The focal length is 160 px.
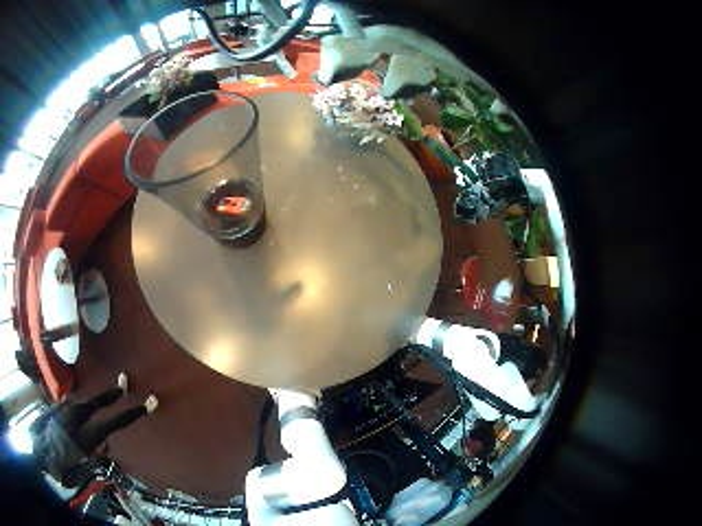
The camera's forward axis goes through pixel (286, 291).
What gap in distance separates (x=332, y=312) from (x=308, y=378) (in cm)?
17.2

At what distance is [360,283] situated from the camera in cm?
36.8

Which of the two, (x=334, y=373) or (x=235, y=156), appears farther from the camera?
(x=334, y=373)

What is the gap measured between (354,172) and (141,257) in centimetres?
57.4

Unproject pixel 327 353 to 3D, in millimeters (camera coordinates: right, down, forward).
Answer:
(103, 149, 371)

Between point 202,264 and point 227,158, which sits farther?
point 202,264

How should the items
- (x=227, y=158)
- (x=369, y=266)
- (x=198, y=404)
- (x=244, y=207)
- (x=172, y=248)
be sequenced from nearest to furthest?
(x=227, y=158), (x=244, y=207), (x=172, y=248), (x=369, y=266), (x=198, y=404)

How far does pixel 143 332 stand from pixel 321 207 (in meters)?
1.491

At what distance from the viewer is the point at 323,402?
1.547 feet

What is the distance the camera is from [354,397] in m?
0.471

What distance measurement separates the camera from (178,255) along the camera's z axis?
1.050 ft

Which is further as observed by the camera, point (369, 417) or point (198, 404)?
point (198, 404)

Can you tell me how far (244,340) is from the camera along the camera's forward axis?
0.347 meters

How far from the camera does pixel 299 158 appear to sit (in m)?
0.332

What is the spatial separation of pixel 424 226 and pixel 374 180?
0.689ft

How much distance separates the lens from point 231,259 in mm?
334

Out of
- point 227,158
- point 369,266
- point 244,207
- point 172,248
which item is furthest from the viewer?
point 369,266

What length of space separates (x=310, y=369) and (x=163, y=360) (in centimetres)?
130.1

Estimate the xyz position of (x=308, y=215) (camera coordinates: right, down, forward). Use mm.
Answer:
(53, -171, 345)

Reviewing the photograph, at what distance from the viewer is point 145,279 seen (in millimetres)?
314

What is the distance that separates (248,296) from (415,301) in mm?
452

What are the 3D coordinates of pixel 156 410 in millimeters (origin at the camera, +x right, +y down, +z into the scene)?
(-1222, 1143, 1071)

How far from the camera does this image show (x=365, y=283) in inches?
14.53
